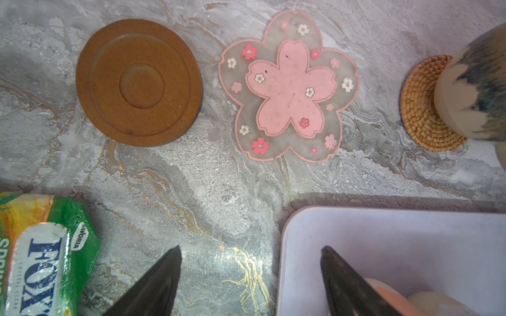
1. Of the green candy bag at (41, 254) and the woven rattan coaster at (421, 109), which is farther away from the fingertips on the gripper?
The woven rattan coaster.
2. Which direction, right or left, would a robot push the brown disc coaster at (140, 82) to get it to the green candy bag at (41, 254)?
Left.
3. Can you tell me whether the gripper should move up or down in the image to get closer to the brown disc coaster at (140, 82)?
Up.
